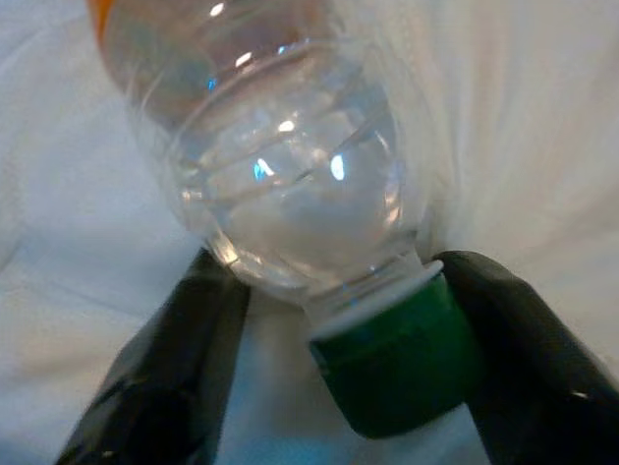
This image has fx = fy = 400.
Find the distance between the point at <55, 400> and the point at <68, 273>.
(A) 31mm
(B) 8mm
(C) 20mm
(D) 12mm
(A)
I'd like the distance from the camera to the point at <405, 303>.
(A) 41mm
(B) 125mm
(C) 72mm
(C)
What distance is the point at <55, 400> from the camera at?
(A) 99mm
(B) 32mm
(C) 18mm
(D) 56mm
(A)
How long would a straight line from the point at <534, 330> to the point at <467, 269> be?
16mm
How far away from the viewer does the point at <534, 330> sit?
(A) 136mm
(B) 29mm
(C) 14mm
(D) 63mm
(D)
